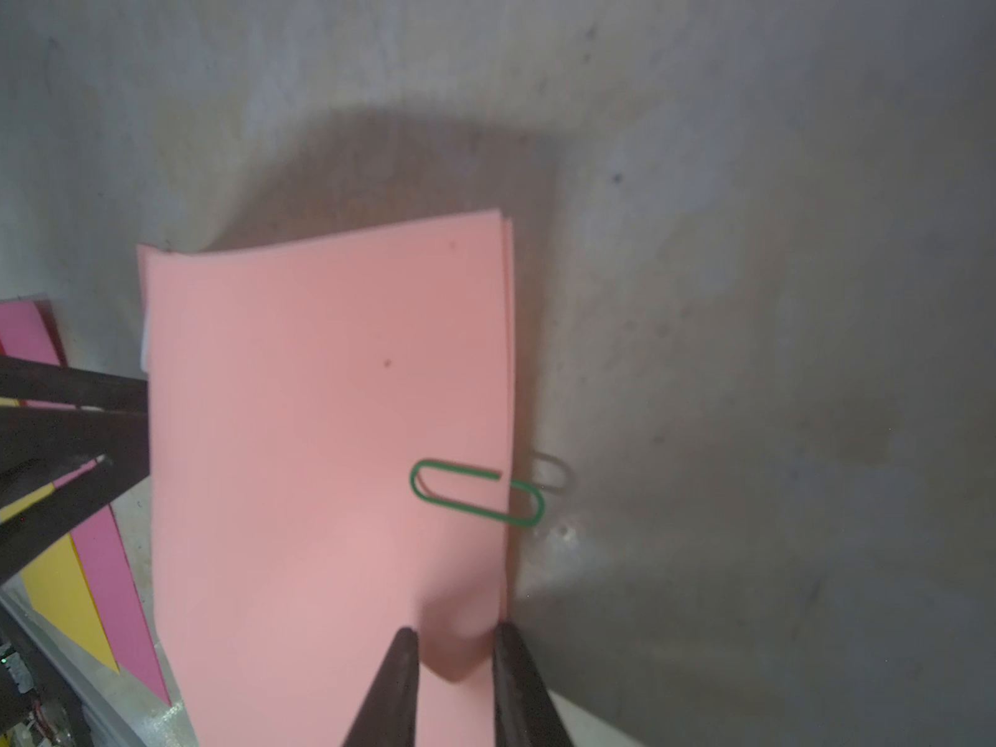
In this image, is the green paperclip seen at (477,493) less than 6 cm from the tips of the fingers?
yes
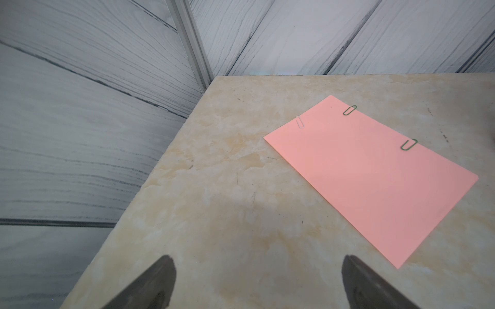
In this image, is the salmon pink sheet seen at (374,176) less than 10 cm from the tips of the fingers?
no
